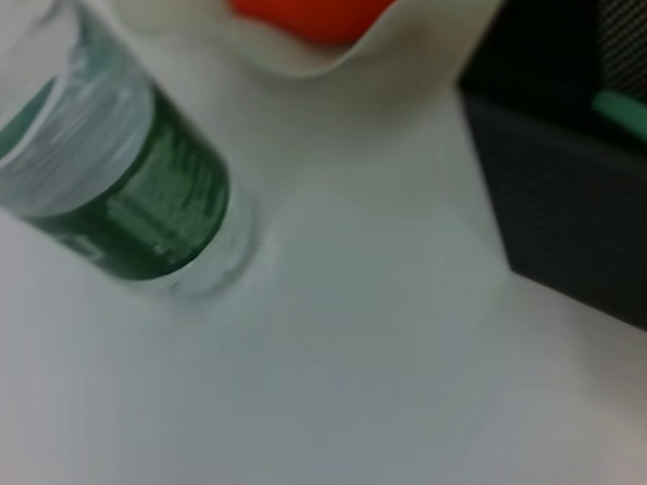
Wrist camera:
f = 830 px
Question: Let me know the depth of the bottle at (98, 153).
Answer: 219 millimetres.

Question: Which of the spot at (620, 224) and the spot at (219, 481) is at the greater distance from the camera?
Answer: The spot at (219, 481).

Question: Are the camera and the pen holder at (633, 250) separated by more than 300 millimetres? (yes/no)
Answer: No.

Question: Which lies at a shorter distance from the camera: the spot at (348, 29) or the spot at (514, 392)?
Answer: The spot at (514, 392).

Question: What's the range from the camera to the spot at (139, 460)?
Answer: 278 millimetres.

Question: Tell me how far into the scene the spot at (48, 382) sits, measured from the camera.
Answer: 301 millimetres.

